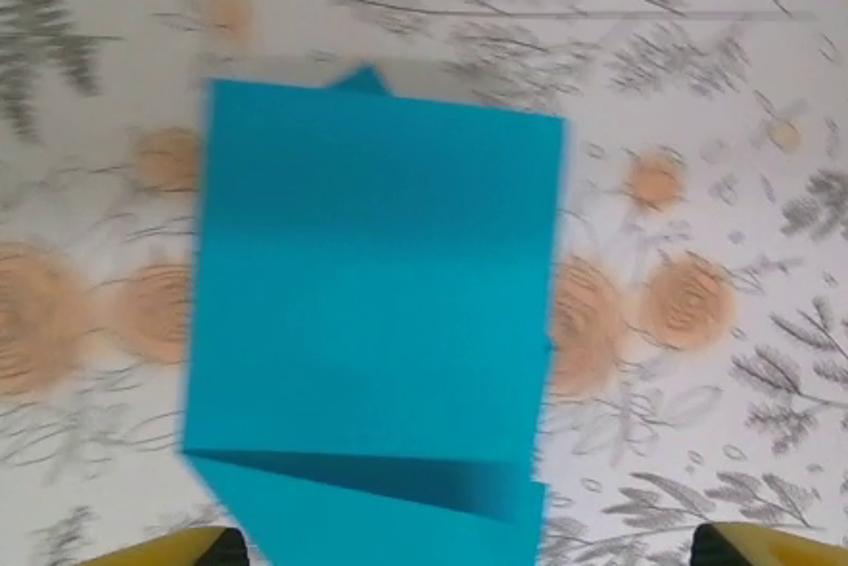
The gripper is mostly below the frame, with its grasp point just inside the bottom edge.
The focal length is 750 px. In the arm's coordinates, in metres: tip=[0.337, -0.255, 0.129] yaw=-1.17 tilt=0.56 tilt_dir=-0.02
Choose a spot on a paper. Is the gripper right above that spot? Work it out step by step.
Paper: at (375, 273)
Where the gripper would land: (366, 438)
Error right in the image: about 0.003 m
Error up in the image: about 0.045 m
Image right, in the arm's axes = (cos(yaw), sin(yaw)) = (cos(-1.17), sin(-1.17)) = (0.390, -0.921)
Image up, in the arm's axes = (-sin(yaw), cos(yaw)) = (0.921, 0.390)
Move = error right * image right + error up * image up = 0.003 * (0.390, -0.921) + 0.045 * (0.921, 0.390) = (0.043, 0.015) m
Target = tip + move = (0.337, -0.255) + (0.043, 0.015) = (0.380, -0.240) m
Length of the move = sqrt(0.043^2 + 0.015^2) = 0.046 m
Lined up (within 0.02 m)? 0.046 >= 0.02, so no
